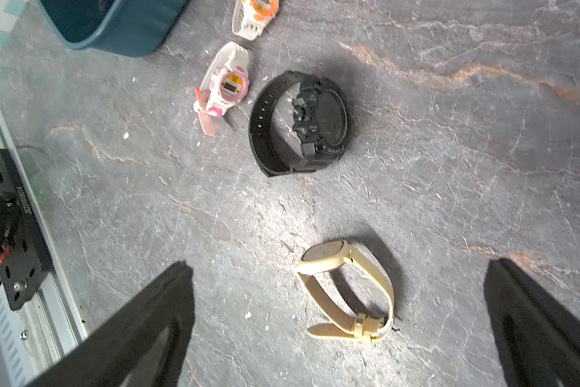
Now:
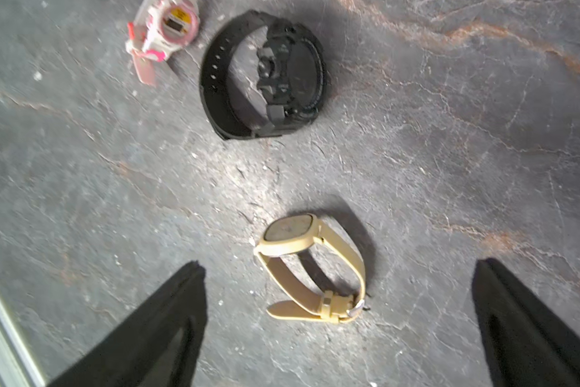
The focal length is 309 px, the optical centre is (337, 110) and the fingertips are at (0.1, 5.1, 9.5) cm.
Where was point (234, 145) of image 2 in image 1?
[276, 183]
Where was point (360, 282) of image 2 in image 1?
[389, 304]
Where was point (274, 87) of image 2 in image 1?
[305, 128]
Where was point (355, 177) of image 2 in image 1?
[379, 205]
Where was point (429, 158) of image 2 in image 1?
[443, 184]
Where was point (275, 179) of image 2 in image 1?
[311, 211]
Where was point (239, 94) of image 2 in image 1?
[280, 139]
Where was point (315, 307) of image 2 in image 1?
[349, 326]
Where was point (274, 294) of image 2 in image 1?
[313, 318]
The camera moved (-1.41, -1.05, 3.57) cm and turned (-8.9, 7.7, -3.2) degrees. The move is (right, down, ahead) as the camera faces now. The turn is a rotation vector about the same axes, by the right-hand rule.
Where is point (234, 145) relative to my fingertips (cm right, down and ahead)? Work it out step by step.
Match in image 1: (276, 183)
Lens distortion: small, but non-square pixels can throw off triangulation
Estimated depth ~ 22.0 cm
Right of the camera = (x - centre x) * depth / focal length = (234 - 337) * 22.0 / 309 = -7.3 cm
Down from the camera = (y - centre y) * depth / focal length = (145 - 110) * 22.0 / 309 = 2.5 cm
From the fingertips = (right, down, depth) - fingertips = (-7.3, 2.5, 22.0) - (0.1, 5.1, 9.5) = (-7.4, -2.6, 12.5) cm
Would closing now pinch that exact spot? no
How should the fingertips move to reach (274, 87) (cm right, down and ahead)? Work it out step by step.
Match in image 1: (305, 128)
Lens distortion: small, but non-square pixels can throw off triangulation
Estimated depth ~ 15.6 cm
Right of the camera ~ -3.2 cm
Down from the camera ~ -1.0 cm
From the fingertips = (right, down, depth) - fingertips = (-3.2, -1.0, 15.6) - (0.1, 5.1, 9.5) = (-3.3, -6.1, 6.1) cm
Would closing now pinch that exact spot? no
